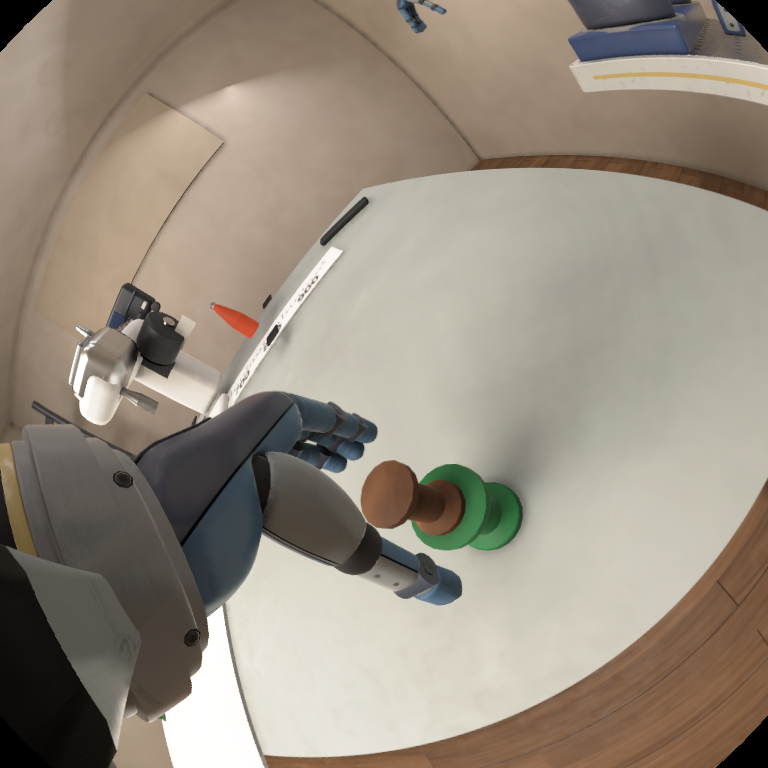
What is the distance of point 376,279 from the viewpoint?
54.7 centimetres

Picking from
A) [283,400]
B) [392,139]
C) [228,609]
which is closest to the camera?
[283,400]

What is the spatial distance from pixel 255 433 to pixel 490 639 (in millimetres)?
228

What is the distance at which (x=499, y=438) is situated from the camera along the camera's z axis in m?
0.247

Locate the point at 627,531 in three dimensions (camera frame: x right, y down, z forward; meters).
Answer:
(0.161, 0.098, 0.140)

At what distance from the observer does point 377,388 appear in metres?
0.396

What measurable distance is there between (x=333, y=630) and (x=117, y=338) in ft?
2.613

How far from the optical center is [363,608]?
0.823 feet

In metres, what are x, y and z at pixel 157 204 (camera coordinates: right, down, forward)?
(-1.508, -1.195, 1.390)

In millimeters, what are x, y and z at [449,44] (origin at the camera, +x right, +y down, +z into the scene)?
(406, -2107, 1010)

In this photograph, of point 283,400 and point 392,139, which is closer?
point 283,400

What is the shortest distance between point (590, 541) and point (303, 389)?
49.8 centimetres

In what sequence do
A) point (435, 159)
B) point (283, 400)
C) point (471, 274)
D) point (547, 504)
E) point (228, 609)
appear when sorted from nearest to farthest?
point (283, 400) → point (547, 504) → point (471, 274) → point (228, 609) → point (435, 159)

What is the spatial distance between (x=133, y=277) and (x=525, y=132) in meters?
2.903

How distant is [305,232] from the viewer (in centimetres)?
195.1

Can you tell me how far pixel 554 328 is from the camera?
251 millimetres

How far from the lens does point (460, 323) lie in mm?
342

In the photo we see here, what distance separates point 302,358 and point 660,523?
62.1 centimetres

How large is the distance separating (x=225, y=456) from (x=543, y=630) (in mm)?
228

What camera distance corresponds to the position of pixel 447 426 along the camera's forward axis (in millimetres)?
292

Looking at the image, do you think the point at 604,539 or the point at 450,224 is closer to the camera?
the point at 604,539

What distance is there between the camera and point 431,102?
1683 millimetres

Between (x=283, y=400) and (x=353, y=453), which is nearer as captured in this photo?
(x=283, y=400)
